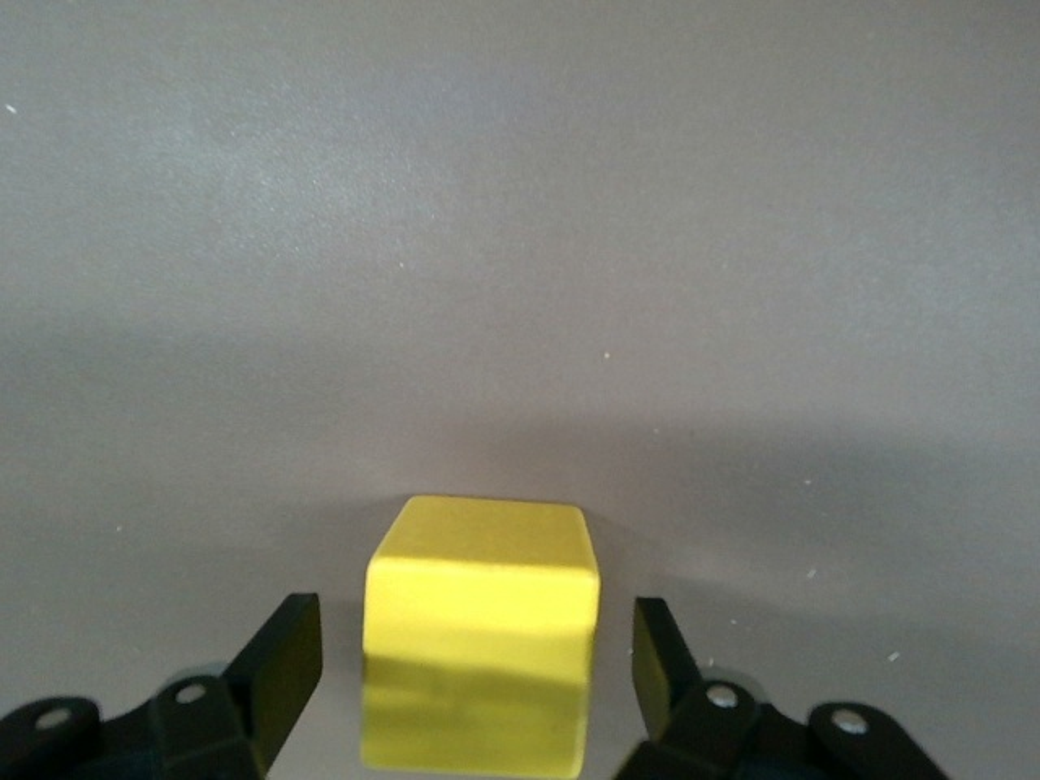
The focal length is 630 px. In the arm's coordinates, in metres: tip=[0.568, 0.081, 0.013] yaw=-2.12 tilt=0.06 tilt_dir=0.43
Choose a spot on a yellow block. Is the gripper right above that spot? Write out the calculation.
Yellow block: at (478, 650)
Going straight down, the gripper lands at: (482, 621)
Gap right in the picture: about 0.002 m
Gap up in the picture: about 0.005 m, after correcting for the viewing angle (in raw pixels, the point is below the landing spot)
Picture right, in the arm's axes = (cos(yaw), sin(yaw)) = (cos(-2.12), sin(-2.12)) = (-0.522, -0.853)
Picture up, in the arm's axes = (-sin(yaw), cos(yaw)) = (0.853, -0.522)
Move = gap right * picture right + gap up * picture up = 0.002 * (-0.522, -0.853) + 0.005 * (0.853, -0.522) = (0.003, -0.004) m
Target = tip + move = (0.568, 0.081) + (0.003, -0.004) = (0.571, 0.077) m
Distance to move = sqrt(0.003^2 + (-0.004)^2) = 0.005 m
Lined up (within 0.02 m)? 0.005 < 0.02, so yes
